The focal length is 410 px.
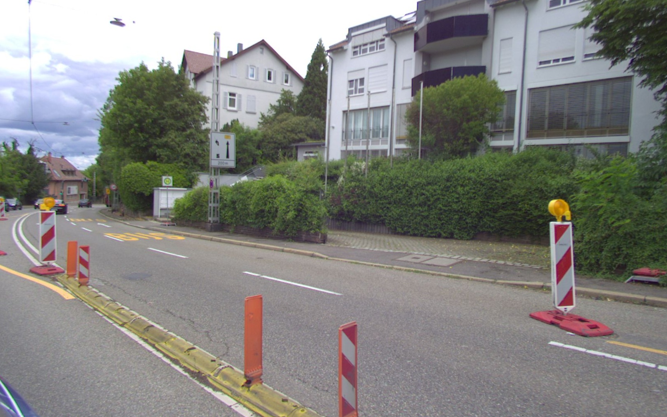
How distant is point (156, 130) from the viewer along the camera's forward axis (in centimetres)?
3684

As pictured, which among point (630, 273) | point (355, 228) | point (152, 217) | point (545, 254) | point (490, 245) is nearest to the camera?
point (630, 273)

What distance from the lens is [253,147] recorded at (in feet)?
119

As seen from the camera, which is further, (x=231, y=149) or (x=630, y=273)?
(x=231, y=149)

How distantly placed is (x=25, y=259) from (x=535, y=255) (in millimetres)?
13470

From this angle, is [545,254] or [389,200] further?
[389,200]

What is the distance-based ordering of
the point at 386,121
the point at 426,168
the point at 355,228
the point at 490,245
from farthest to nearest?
the point at 386,121 → the point at 355,228 → the point at 426,168 → the point at 490,245

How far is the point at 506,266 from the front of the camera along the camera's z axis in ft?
30.5

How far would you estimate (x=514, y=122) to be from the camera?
21785mm

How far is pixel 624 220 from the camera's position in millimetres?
7808

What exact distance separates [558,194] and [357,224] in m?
9.07

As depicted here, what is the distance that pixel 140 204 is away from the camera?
1243 inches

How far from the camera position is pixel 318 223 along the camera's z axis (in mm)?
14396

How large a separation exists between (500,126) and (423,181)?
36.4ft

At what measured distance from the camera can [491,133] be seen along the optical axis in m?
18.7

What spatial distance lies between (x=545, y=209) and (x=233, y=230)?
12.6 m

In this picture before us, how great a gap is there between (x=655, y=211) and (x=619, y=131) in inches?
526

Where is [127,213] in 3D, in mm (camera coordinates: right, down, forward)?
(-18401, 433, 37037)

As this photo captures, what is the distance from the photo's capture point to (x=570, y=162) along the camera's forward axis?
14.3 meters

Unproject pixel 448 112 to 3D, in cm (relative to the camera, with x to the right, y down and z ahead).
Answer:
(472, -386, 1683)

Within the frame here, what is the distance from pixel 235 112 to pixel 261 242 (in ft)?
111

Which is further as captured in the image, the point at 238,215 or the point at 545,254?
the point at 238,215

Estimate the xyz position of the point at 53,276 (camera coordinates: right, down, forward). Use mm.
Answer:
(-5553, 1318, 8291)
